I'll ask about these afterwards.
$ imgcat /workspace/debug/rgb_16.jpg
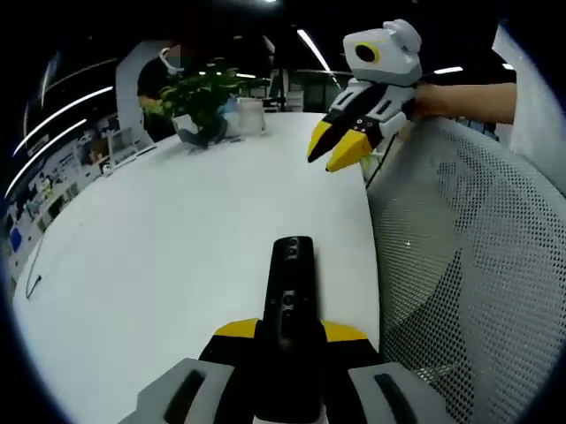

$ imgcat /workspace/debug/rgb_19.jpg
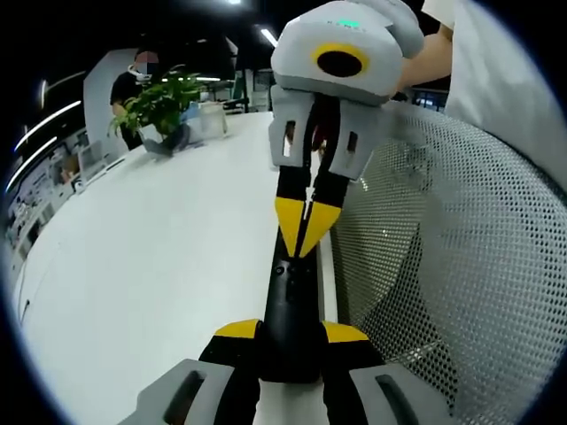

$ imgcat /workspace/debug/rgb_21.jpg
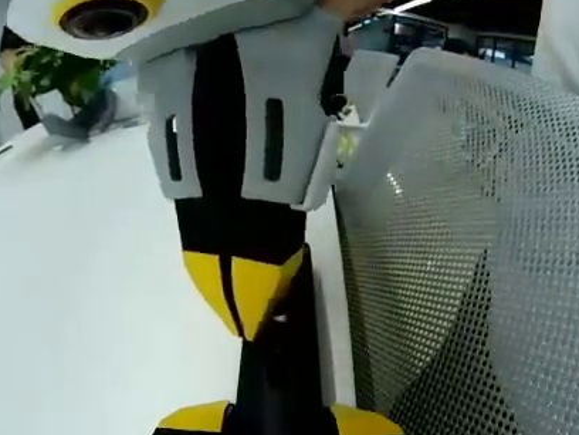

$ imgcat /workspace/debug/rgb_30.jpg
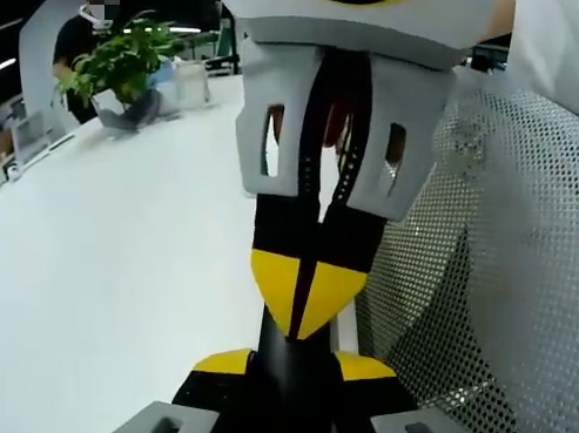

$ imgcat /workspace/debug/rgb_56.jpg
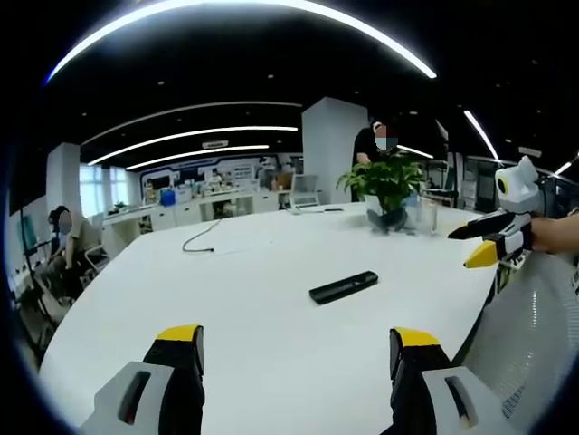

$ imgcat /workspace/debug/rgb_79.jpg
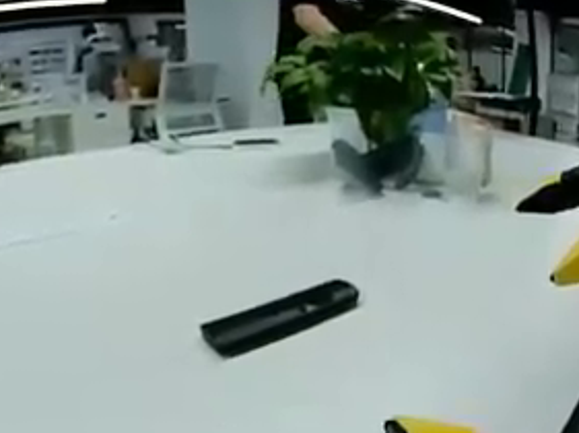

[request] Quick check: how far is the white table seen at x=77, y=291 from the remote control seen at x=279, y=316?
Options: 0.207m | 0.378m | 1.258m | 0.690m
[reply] 0.207m
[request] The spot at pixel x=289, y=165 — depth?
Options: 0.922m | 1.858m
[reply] 0.922m
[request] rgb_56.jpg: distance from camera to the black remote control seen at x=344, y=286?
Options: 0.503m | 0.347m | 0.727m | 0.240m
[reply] 0.347m
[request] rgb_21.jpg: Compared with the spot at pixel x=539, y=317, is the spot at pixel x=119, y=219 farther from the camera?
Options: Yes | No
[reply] Yes
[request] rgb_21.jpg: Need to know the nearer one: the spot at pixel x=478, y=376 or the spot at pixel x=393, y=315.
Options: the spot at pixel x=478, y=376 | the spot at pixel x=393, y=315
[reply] the spot at pixel x=478, y=376
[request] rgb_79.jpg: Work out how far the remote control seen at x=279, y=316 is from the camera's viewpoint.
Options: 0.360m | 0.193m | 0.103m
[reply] 0.360m
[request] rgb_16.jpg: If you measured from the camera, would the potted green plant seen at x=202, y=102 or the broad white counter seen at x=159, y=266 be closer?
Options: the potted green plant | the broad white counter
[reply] the broad white counter
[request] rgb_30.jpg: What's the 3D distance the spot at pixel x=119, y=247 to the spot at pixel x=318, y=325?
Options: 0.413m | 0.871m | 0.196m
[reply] 0.196m
